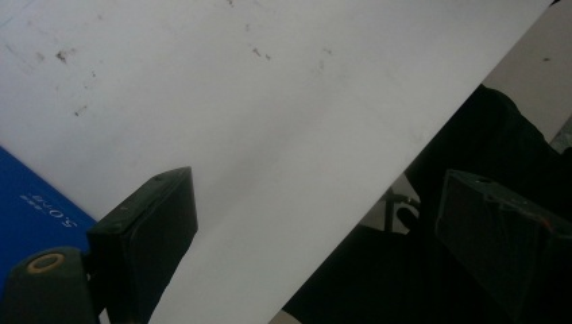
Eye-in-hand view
<question>Need depth of the surface at column 507, row 73 from the camera.
A: 106 centimetres B: 446 centimetres C: 217 centimetres</question>
<answer>A</answer>
<question>I wonder if the surface at column 122, row 56 is further away from the camera than the surface at column 405, row 285.
A: No B: Yes</question>
<answer>A</answer>
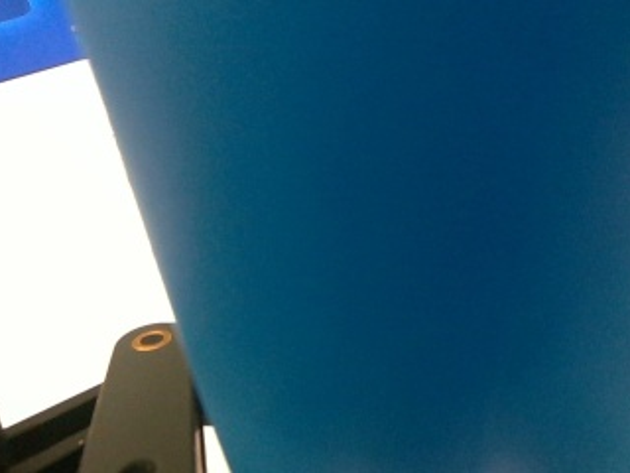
<question>Need depth of the surface at column 6, row 239 from the camera.
A: 20 centimetres B: 13 centimetres</question>
<answer>A</answer>
<question>I wonder if the surface at column 62, row 152 is further away from the camera than the surface at column 73, row 221.
A: No B: Yes</question>
<answer>B</answer>
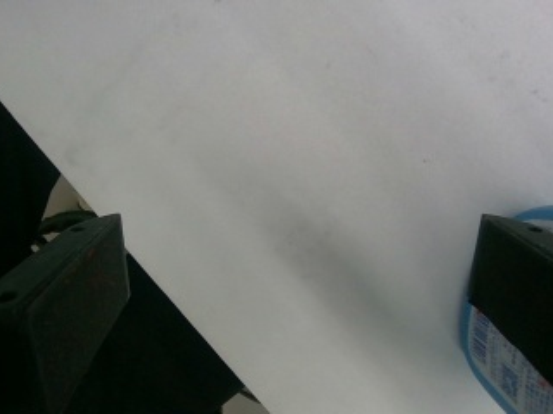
<question>Need depth of the surface at column 368, row 388 from the camera.
A: 5 centimetres B: 19 centimetres C: 8 centimetres D: 12 centimetres</question>
<answer>B</answer>
<question>I wonder if the surface at column 88, row 264 is further away from the camera than the surface at column 61, row 125.
A: No B: Yes</question>
<answer>A</answer>
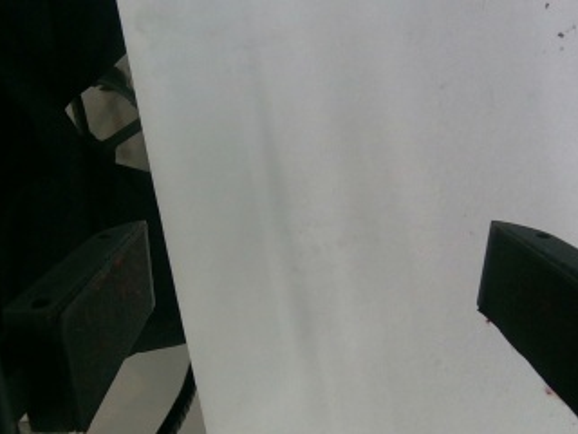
<question>Need depth of the surface at column 557, row 199 from the camera.
A: 17 centimetres B: 9 centimetres</question>
<answer>A</answer>
<question>I wonder if the surface at column 569, row 360 is further away from the camera than the surface at column 291, row 170.
A: Yes B: No</question>
<answer>B</answer>
